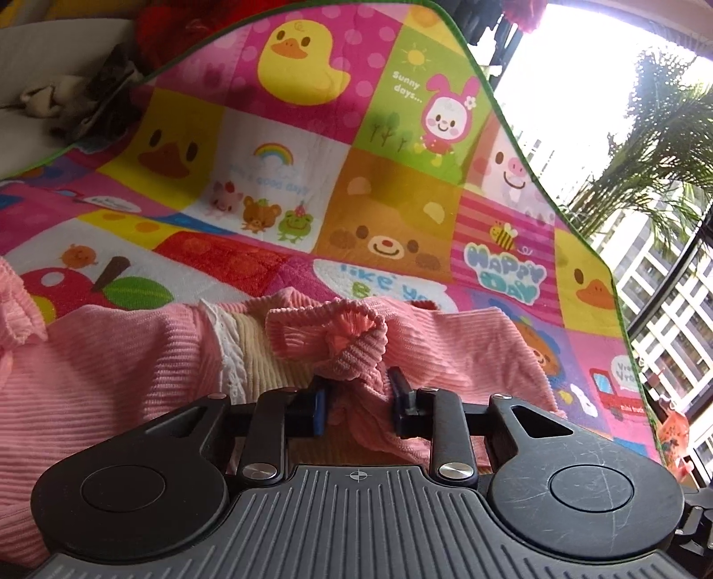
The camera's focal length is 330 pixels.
The segment joining the surface at (222, 311) and the surface at (325, 154) has a length of 317 millimetres.
When the surface at (222, 311) and the surface at (317, 351) are compared by camera distance, the farther is the surface at (222, 311).
The segment joining the surface at (482, 223) and the surface at (597, 93) has a length of 2075 millimetres.
Along the camera's viewing axis, the surface at (325, 154) is 425 millimetres out.
The actual distance between the surface at (483, 131) and the surface at (254, 388) is close to 503 millimetres.
Measured from the camera, the surface at (482, 223) is 498 millimetres away.
The distance from the camera to the surface at (254, 388) is 156 millimetres.
From the lens, the surface at (597, 93) is about 1469 millimetres away.
